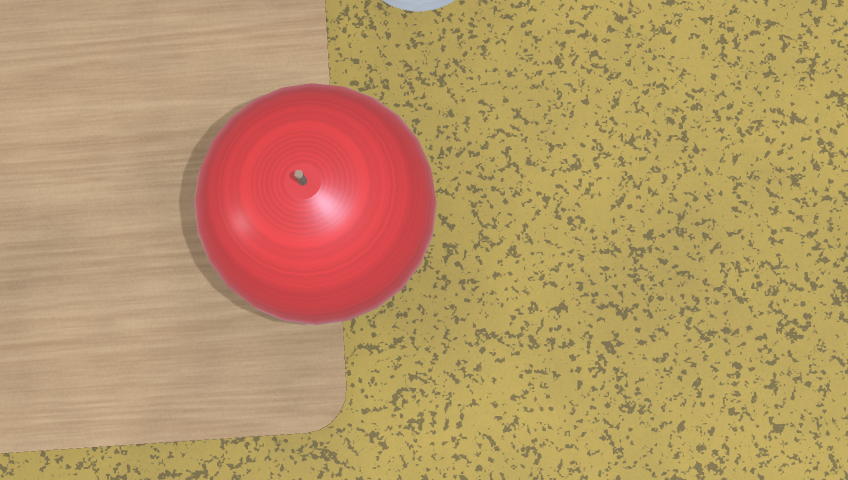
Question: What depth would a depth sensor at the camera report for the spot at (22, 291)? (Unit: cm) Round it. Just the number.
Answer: 59

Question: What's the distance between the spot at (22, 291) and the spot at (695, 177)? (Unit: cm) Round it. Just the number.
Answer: 23

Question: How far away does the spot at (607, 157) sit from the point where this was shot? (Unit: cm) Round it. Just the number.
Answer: 59

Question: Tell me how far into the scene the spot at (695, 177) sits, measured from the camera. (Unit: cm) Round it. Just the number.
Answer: 59

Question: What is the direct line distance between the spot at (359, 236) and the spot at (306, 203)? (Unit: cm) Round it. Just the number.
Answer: 2

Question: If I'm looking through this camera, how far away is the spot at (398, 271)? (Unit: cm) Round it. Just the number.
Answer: 54

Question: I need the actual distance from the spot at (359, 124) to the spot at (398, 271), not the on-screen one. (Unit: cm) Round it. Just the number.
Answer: 5

